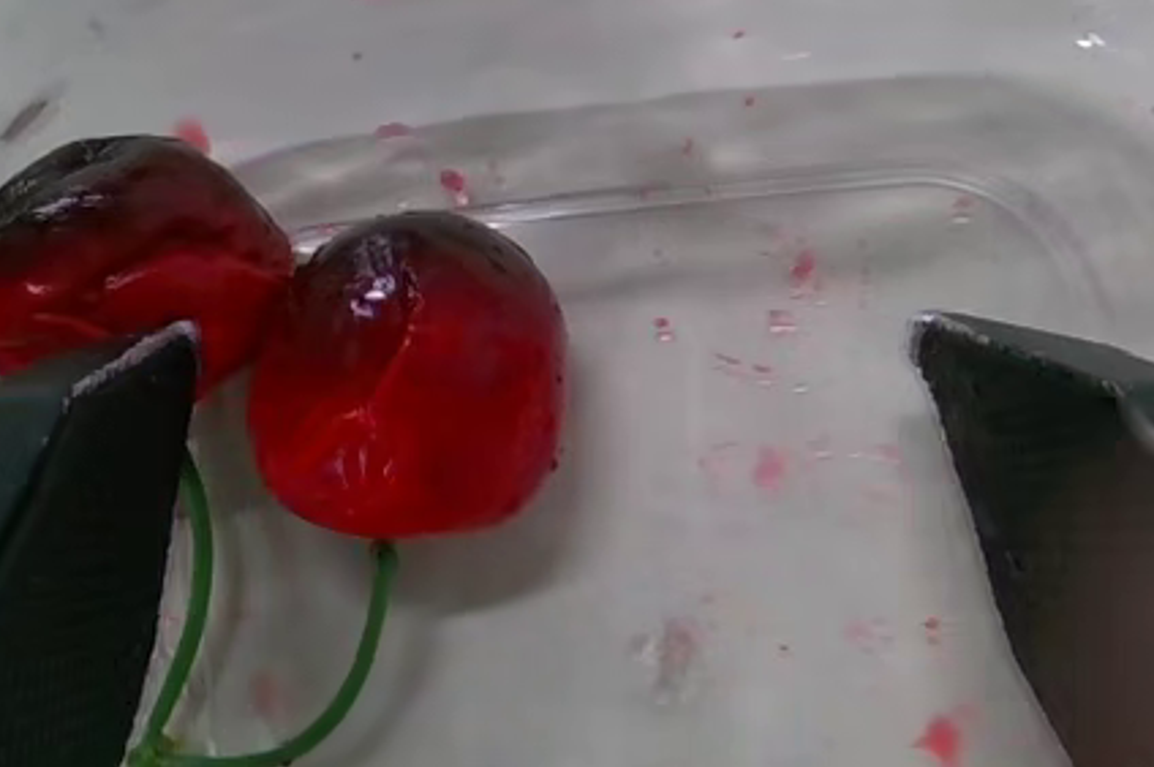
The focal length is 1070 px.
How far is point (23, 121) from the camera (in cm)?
13.0
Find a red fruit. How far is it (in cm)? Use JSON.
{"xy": [412, 373], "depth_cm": 9.6}
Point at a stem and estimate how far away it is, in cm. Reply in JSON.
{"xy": [205, 558], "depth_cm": 11.0}
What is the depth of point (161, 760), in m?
0.107
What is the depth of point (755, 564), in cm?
10.8
